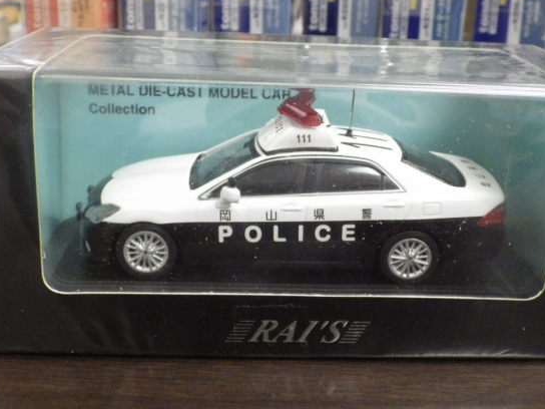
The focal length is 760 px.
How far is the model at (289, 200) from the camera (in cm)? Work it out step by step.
Edge pixels: (76, 205), (506, 217)
Physical span ≈ 11.6 cm
Span in the image = sqrt((506 - 76)^2 + (217 - 205)^2) = 430 px
Depth = focal length * physical span / span in the image = 760 * 11.6 / 430 = 20.5 cm
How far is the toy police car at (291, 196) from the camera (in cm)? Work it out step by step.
Edge pixels: (76, 207), (505, 215)
Physical span ≈ 11.6 cm
Span in the image = sqrt((505 - 76)^2 + (215 - 207)^2) = 429 px
Depth = focal length * physical span / span in the image = 760 * 11.6 / 429 = 20.6 cm
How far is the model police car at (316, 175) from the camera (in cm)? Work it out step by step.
Edge pixels: (75, 208), (505, 216)
Physical span ≈ 11.6 cm
Span in the image = sqrt((505 - 75)^2 + (216 - 208)^2) = 430 px
Depth = focal length * physical span / span in the image = 760 * 11.6 / 430 = 20.5 cm
